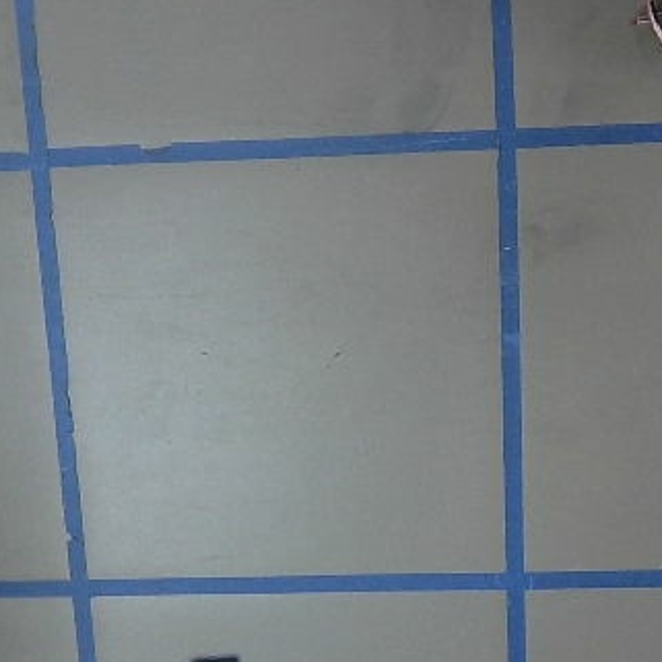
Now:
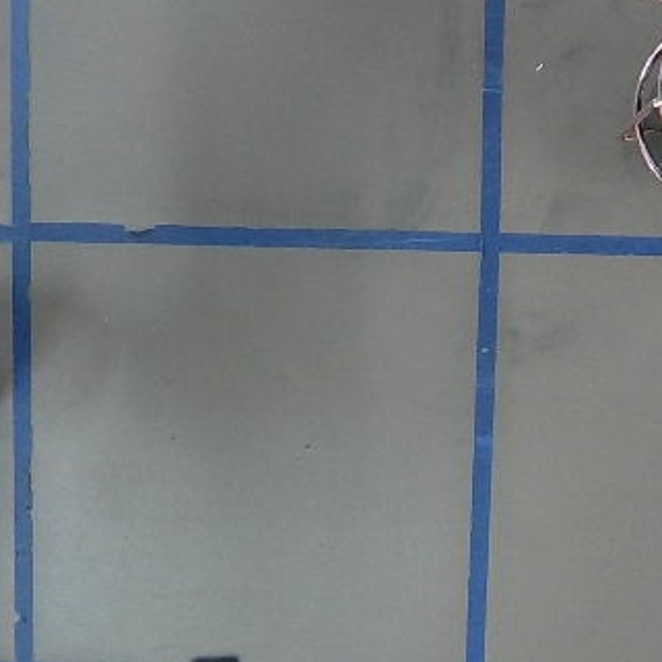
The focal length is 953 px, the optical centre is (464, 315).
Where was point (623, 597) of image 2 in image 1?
[658, 483]
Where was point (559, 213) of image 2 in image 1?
[574, 104]
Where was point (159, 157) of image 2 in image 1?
[168, 74]
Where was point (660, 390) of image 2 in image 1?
out of view
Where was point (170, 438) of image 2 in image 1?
[202, 354]
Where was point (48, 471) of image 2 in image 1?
[86, 394]
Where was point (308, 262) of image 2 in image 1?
[325, 171]
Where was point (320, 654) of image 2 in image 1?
[364, 555]
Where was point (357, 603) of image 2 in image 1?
[397, 504]
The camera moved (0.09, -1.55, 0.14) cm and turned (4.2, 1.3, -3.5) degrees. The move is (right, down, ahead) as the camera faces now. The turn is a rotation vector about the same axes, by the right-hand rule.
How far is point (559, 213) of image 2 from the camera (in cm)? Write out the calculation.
In image 1: (574, 104)
Lens distortion: small
With the camera's turn undone = (574, 104) rotated by (-4.2, -1.3, 3.5) degrees = (561, 183)
Parallax in y = 183 − 213 = -30 px
Pixels from centre = 183 − 315 = -132 px
Depth = (focal length × move down − pixels from centre × move ahead) / parallax = (953 × (-1.55) − (-132) × 0.14) / (-30) = (-1477.15 − (-18.48)) / (-30) = -1458.67 / (-30) = 48.6 cm
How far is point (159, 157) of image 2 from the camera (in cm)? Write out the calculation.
In image 1: (168, 74)
Lens distortion: small
With the camera's turn undone = (168, 74) rotated by (-4.2, -1.3, 3.5) degrees = (162, 128)
Parallax in y = 128 − 157 = -29 px
Pixels from centre = 128 − 315 = -187 px
Depth = (focal length × move down − pixels from centre × move ahead) / parallax = (953 × (-1.55) − (-187) × 0.14) / (-29) = (-1477.15 − (-26.18)) / (-29) = -1450.97 / (-29) = 50.0 cm
